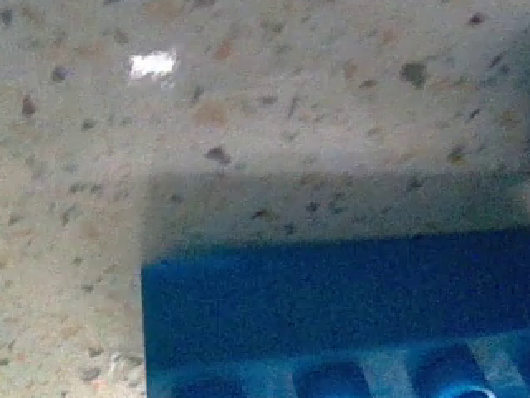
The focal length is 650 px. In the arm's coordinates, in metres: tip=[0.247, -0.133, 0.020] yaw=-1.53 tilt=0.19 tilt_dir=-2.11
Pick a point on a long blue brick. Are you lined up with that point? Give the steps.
Long blue brick: at (366, 296)
Going straight down, the gripper lands at: (275, 357)
Offset right in the image ≈ 0.013 m
Offset up in the image ≈ 0.010 m
Image right, in the arm's axes = (cos(yaw), sin(yaw)) = (cos(-1.53), sin(-1.53)) = (0.041, -0.999)
Image up, in the arm's axes = (-sin(yaw), cos(yaw)) = (0.999, 0.041)
Move = offset right × image right + offset up × image up = 0.013 × (0.041, -0.999) + 0.010 × (0.999, 0.041) = (0.011, -0.013) m
New position = tip + move = (0.247, -0.133) + (0.011, -0.013) = (0.258, -0.146) m
Distance to move = √(0.011² + (-0.013)²) = 0.017 m
Lined up (within 0.02 m)? 0.017 < 0.02, so yes
